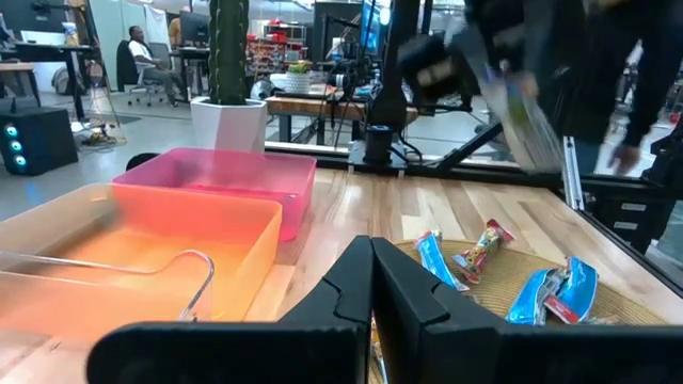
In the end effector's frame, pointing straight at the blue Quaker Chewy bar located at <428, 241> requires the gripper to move down.
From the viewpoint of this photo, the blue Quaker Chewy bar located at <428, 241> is 421 millimetres away.
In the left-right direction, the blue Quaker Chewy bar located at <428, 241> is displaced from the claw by 91 millimetres to the right.
